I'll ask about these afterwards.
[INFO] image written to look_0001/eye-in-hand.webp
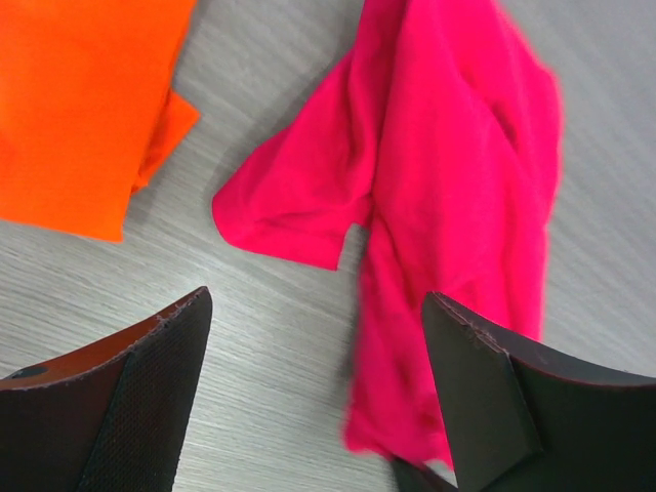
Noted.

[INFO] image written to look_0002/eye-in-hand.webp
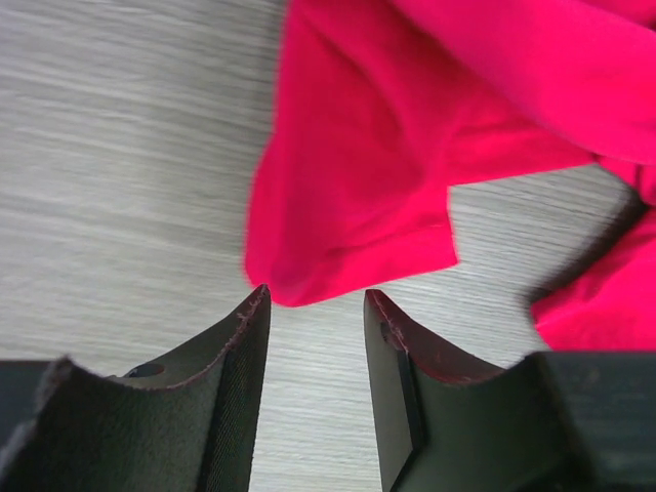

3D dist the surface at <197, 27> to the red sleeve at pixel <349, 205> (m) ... 0.09
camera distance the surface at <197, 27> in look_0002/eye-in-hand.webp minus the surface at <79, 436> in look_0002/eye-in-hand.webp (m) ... 0.11
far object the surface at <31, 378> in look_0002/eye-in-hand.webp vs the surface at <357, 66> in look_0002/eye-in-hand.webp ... surface at <357, 66> in look_0002/eye-in-hand.webp
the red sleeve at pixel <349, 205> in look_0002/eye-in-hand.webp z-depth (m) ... 0.16
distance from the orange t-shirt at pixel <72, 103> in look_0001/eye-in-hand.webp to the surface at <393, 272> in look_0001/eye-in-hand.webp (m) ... 0.20
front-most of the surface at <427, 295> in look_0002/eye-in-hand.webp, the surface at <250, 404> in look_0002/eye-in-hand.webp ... surface at <250, 404> in look_0002/eye-in-hand.webp
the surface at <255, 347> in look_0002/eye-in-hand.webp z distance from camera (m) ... 0.11
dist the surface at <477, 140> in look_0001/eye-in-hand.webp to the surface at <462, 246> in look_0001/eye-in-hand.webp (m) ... 0.07
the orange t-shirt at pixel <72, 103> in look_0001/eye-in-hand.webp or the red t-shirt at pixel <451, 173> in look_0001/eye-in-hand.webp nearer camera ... orange t-shirt
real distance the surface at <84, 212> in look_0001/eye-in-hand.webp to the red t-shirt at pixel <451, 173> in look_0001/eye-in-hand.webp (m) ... 0.20
